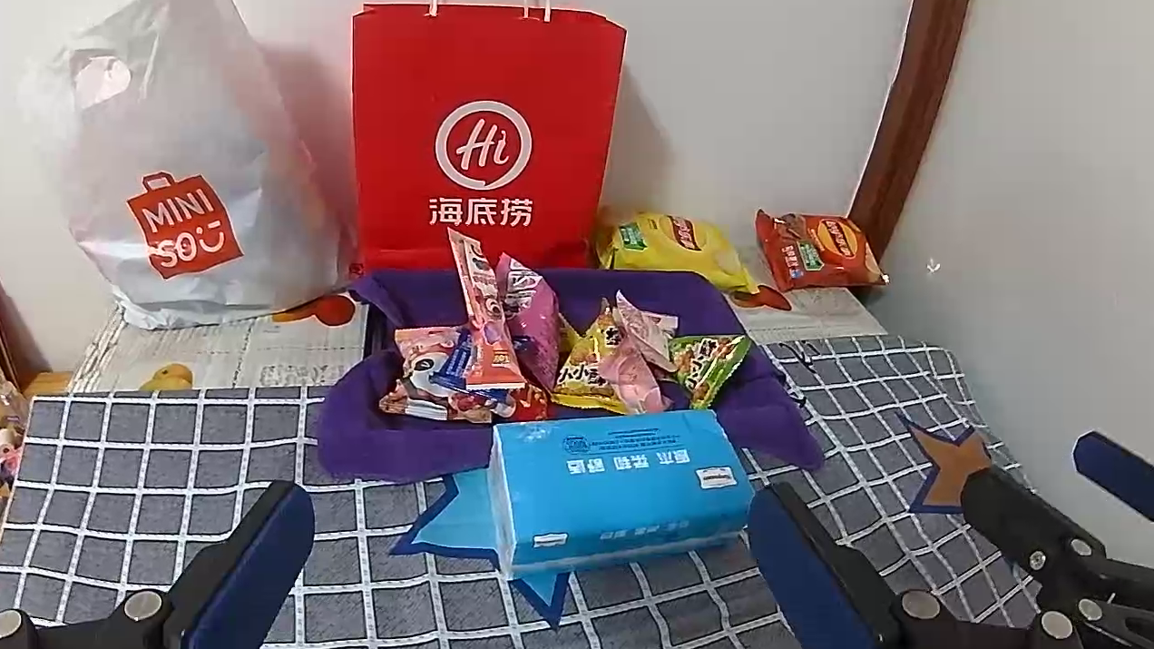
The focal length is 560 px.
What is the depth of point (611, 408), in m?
0.435
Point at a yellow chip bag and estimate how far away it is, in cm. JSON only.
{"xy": [654, 240], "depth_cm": 59.8}
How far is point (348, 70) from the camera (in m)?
0.486
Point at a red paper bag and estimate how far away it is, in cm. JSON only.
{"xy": [483, 109], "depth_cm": 44.9}
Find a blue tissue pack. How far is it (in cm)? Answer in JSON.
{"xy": [583, 494], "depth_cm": 31.0}
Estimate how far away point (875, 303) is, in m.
0.746
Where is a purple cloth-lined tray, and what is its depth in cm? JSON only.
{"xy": [361, 440], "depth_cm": 35.2}
